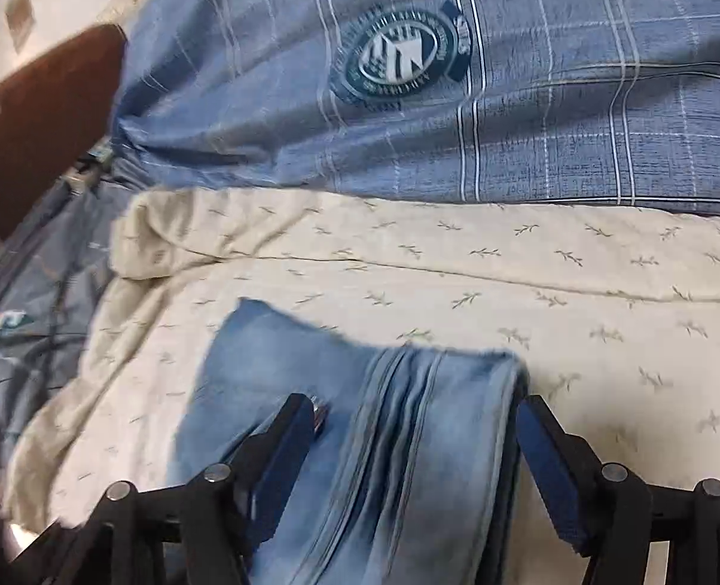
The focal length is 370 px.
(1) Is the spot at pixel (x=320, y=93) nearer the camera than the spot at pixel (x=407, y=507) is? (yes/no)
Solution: no
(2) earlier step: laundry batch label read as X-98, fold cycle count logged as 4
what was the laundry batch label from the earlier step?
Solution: the batch label was X-98.
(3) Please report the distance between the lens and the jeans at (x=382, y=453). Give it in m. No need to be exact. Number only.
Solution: 0.16
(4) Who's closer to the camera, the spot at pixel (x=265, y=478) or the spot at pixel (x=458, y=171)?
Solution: spot at pixel (x=265, y=478)
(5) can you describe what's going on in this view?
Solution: a folded piece of blue denim is lying on a cream patterned cloth, with a black two-fingered gripper reaching in from the bottom. behind it there's a blue checked fabric with a round printed emblem, and some darker grey material is bunched up on the left.
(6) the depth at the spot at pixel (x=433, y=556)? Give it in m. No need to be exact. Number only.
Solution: 0.12
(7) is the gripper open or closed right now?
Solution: it's open, with a wide gap between the two fingers.
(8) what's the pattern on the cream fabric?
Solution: it has small green leafy sprigs scattered across it.
